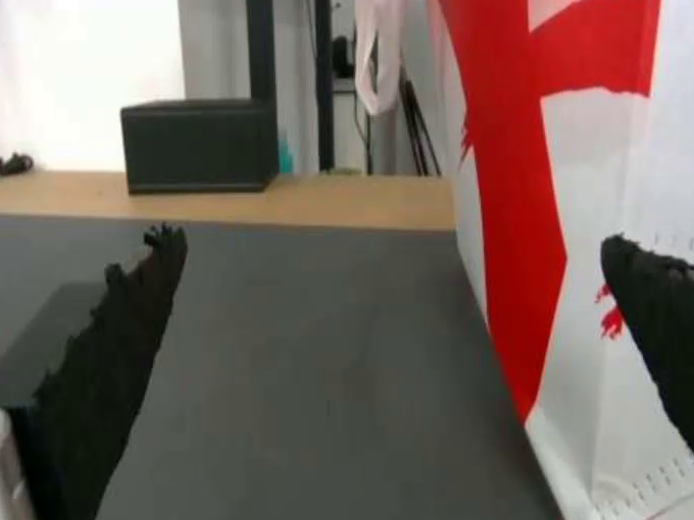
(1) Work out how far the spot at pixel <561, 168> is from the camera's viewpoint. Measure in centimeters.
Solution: The spot at pixel <561, 168> has a depth from the camera of 17.3 cm.
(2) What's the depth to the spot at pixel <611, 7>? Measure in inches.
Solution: Looking through the camera, the spot at pixel <611, 7> is about 6.2 in away.
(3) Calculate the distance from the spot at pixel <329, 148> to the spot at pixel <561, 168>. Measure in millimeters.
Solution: The straight-line distance between the spot at pixel <329, 148> and the spot at pixel <561, 168> is 1364 mm.
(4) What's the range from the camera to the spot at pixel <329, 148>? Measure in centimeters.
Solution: The estimated depth of the spot at pixel <329, 148> from the camera is 151.0 cm.
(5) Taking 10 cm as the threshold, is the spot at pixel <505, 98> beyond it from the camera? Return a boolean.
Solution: True
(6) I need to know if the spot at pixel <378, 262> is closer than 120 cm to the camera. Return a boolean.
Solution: True
